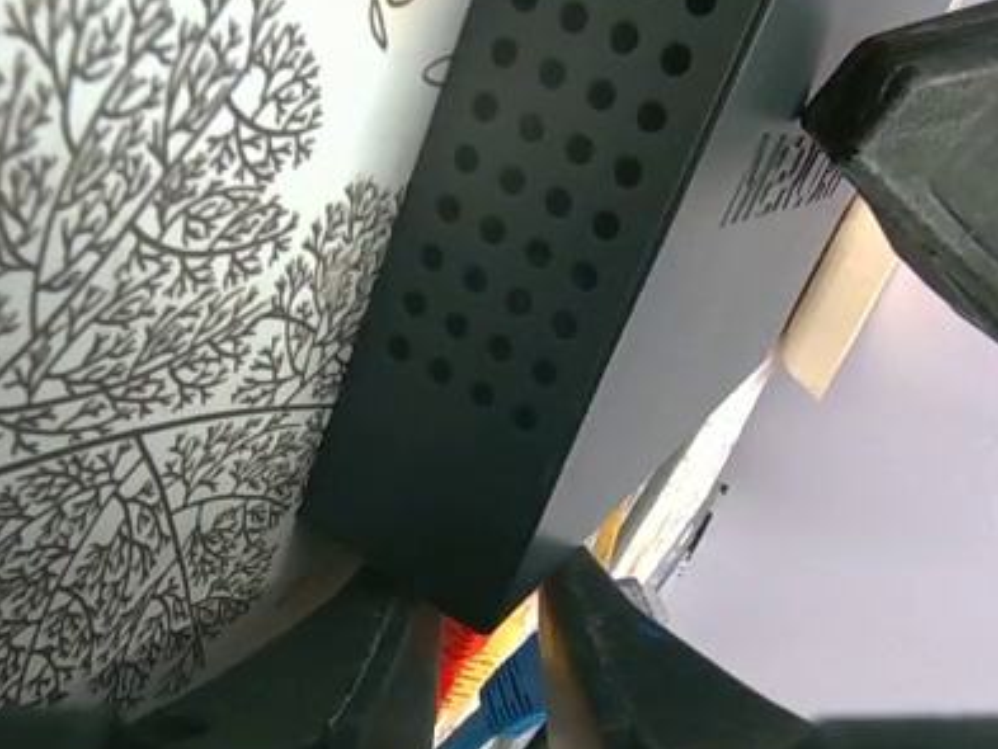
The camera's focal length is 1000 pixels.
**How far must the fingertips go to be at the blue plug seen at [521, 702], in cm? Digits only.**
6.1

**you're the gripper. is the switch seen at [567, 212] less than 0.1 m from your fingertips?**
yes

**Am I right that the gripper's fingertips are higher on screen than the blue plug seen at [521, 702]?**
yes

